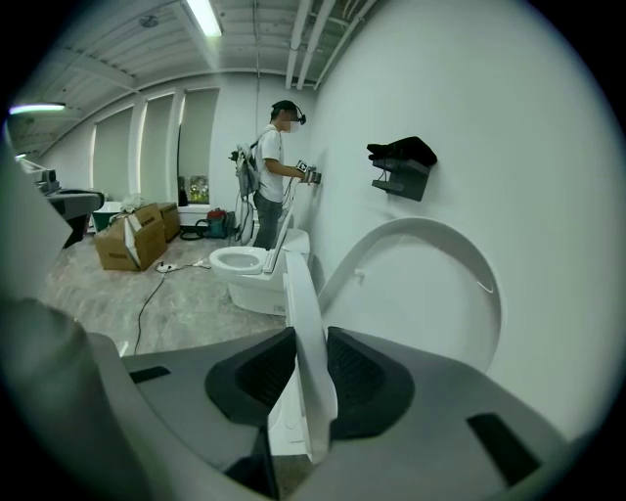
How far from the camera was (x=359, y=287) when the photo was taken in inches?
13.50

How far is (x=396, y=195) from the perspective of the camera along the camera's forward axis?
463 mm

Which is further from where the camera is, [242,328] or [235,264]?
[235,264]

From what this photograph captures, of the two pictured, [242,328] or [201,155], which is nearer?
[242,328]

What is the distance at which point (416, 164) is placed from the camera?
314 millimetres

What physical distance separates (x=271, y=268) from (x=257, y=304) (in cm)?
37.6

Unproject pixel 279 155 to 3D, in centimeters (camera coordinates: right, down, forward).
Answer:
(-26.7, -76.2, 101.8)

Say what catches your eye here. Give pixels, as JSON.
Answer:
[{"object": "toilet seat", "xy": [304, 333]}]

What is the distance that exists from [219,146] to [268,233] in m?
1.90

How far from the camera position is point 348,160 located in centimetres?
81.2

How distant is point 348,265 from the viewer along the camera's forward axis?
0.36 meters

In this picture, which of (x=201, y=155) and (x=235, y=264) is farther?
(x=201, y=155)

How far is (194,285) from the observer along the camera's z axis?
3.878 feet

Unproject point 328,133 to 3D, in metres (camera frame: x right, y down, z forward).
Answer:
(0.142, -1.152, 1.201)

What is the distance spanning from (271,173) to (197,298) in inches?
48.89

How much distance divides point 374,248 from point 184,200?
3.26 metres

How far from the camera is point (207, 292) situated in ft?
3.82

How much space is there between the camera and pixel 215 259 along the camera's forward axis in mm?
948
